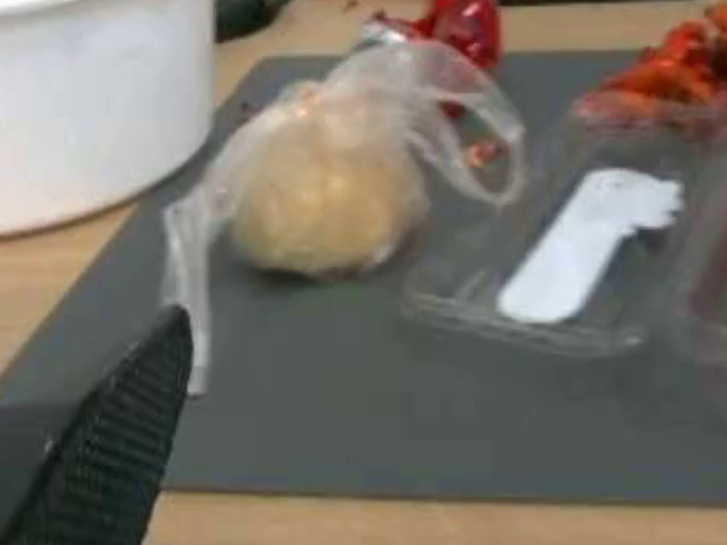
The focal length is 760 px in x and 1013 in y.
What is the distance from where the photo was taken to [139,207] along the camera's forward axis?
1.355 ft

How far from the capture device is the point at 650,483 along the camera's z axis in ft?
0.73

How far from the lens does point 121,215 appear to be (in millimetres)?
410

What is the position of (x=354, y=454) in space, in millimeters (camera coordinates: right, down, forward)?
(-2, 44, 248)

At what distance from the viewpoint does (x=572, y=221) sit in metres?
0.35

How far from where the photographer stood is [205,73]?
447 millimetres

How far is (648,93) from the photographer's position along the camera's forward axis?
0.43 metres

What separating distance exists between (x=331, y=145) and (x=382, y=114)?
23 millimetres

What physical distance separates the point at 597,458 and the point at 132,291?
21.2 centimetres

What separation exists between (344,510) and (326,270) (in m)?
0.11

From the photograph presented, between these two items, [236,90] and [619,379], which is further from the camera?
[236,90]

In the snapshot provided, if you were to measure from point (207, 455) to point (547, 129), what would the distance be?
0.27m

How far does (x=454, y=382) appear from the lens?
271 millimetres

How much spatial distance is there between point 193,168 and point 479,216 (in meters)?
0.17

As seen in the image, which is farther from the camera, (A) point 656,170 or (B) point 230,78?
(B) point 230,78

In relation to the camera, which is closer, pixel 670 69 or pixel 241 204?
pixel 241 204

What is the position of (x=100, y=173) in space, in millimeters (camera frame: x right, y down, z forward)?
(-133, -38, 399)

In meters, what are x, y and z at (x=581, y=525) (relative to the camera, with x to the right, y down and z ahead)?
(0.063, 0.055, 0.216)

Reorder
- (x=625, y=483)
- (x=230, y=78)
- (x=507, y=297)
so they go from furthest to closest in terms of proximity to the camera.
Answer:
(x=230, y=78), (x=507, y=297), (x=625, y=483)

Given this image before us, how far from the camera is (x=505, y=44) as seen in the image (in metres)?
0.60

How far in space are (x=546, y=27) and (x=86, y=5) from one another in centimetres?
40.1

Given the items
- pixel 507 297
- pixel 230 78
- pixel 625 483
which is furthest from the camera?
pixel 230 78

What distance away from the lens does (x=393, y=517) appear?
226 mm
